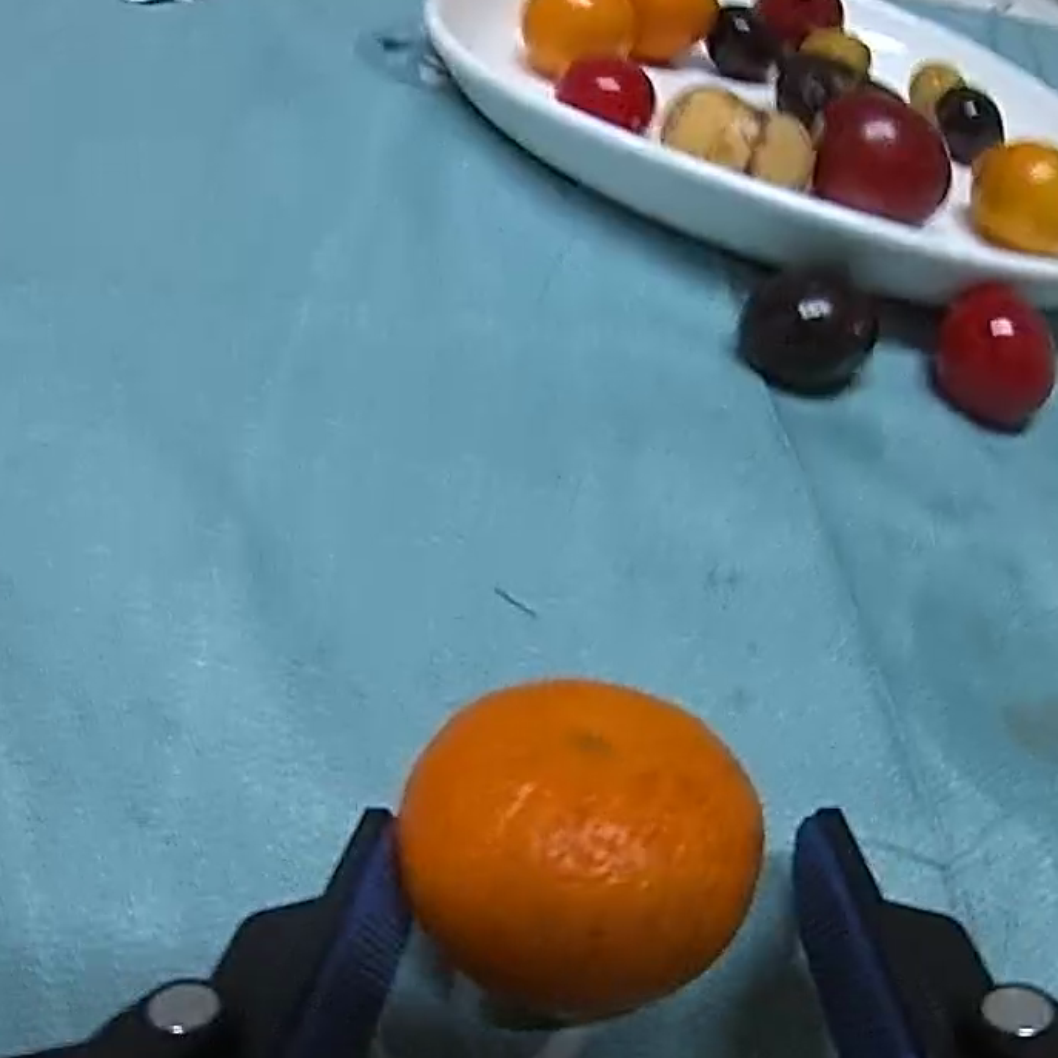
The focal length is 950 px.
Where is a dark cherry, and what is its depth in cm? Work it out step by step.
Position in the image: (803, 321)
Edge pixels: (749, 296), (862, 361)
Span in pixels = sqrt((862 - 749)^2 + (361 - 296)^2) = 130 px
Actual span: about 2.9 cm
Depth = focal length * actual span / span in pixels = 950 * 2.9 / 130 = 21.2 cm
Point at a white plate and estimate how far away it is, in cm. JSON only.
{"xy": [760, 224], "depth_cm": 20.1}
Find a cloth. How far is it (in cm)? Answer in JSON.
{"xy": [66, 425], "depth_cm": 16.0}
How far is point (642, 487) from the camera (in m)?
0.177
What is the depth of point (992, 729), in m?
0.154
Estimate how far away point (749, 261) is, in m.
0.231
